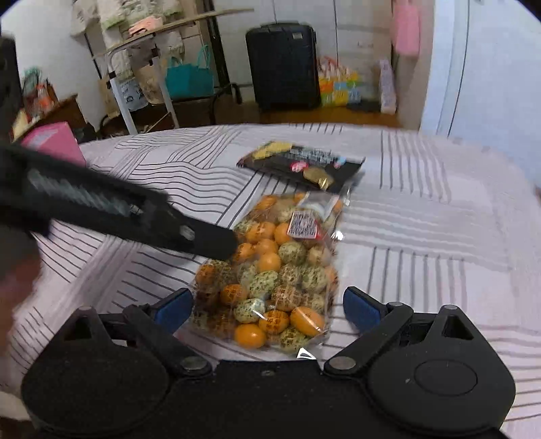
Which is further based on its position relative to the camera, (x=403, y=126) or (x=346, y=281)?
(x=403, y=126)

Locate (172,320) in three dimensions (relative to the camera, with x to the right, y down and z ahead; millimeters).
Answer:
(-42, 39, 102)

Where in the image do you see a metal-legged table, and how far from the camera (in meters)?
(164,97), 1.105 meters

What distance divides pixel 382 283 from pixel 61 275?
32.1cm

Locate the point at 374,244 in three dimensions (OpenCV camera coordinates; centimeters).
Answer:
(8.3, 0.9, 18.2)

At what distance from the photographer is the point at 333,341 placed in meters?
0.138

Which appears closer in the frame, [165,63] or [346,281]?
[346,281]

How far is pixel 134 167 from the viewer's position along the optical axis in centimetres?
34.4

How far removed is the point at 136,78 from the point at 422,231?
1691 mm

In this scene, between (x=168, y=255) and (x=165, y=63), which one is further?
(x=165, y=63)

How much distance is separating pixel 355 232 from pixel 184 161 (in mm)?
243

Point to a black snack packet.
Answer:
[304, 162]

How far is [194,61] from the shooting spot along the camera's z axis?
1397 mm

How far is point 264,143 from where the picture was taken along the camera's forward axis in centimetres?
32.2

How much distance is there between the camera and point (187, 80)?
1.150m

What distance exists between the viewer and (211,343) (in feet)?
0.481

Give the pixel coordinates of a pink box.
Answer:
(54, 142)

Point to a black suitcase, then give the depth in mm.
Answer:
[283, 64], 1156 mm

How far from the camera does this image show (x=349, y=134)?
325 millimetres

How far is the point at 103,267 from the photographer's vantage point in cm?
20.9

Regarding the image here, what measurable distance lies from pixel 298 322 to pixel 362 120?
143.0 cm
